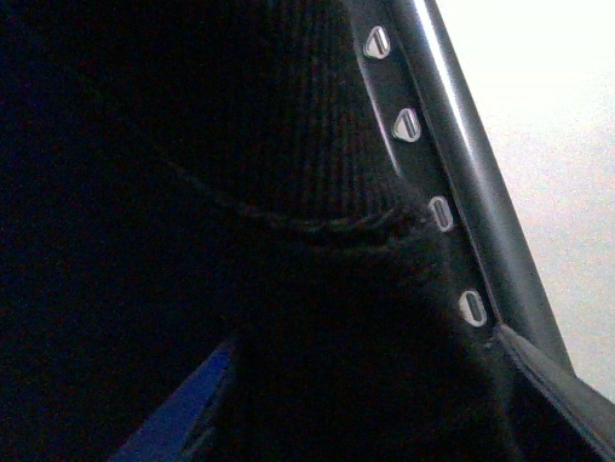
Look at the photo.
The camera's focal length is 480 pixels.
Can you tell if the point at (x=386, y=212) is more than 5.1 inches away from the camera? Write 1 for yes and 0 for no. 0
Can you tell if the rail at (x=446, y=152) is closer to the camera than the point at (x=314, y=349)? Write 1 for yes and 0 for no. 0
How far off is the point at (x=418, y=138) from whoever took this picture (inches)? 10.0 inches
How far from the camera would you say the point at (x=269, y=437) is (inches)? 3.3 inches
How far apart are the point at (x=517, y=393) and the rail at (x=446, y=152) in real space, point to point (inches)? 7.1 inches
